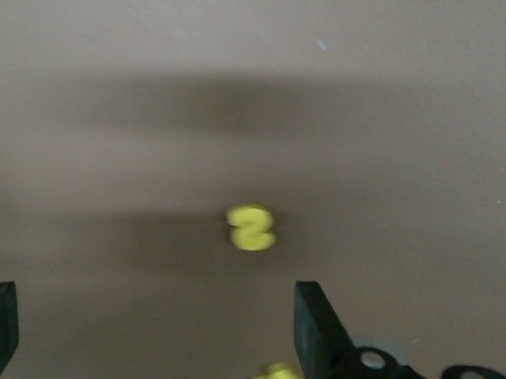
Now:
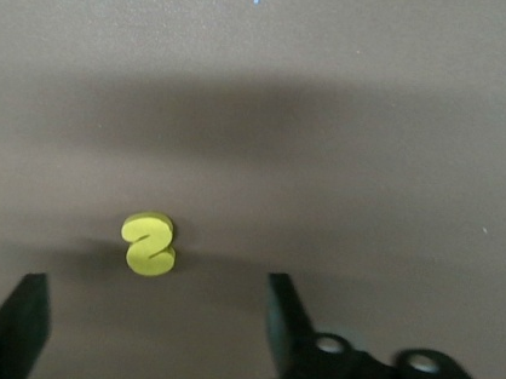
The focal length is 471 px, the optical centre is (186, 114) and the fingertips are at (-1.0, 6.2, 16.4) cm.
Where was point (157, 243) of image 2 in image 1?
[260, 227]
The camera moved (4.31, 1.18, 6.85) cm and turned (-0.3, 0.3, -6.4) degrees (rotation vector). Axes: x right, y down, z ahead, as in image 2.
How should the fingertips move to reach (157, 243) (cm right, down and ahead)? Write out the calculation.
Same point in image 1: (260, 227)
Lens distortion: small
With the camera's turn undone = (260, 227) rotated by (0.3, -0.3, 6.4) degrees = (244, 232)
Disparity in x = 244 − 157 = 87 px
Pixels from centre = 244 − 186 = 58 px
Depth = (focal length × move right − pixels from centre × move ahead) ÷ disparity = (471 × 4.31 − 58 × 6.85) ÷ 87 = (2030.01 − 397.3) ÷ 87 = 1632.71 ÷ 87 = 18.8 cm
Right of the camera = (x − centre x) × depth ÷ focal length = (157 − 186) × 18.8 ÷ 471 = -1.2 cm
Down from the camera = (y − centre y) × depth ÷ focal length = (243 − 114) × 18.8 ÷ 471 = 5.1 cm
From the fingertips = (right, down, depth) − fingertips = (-1.2, 5.1, 18.8) − (-1.0, 6.2, 16.4) = (-0.2, -1.1, 2.4) cm
If I closed now, would that point be between the fingertips? no
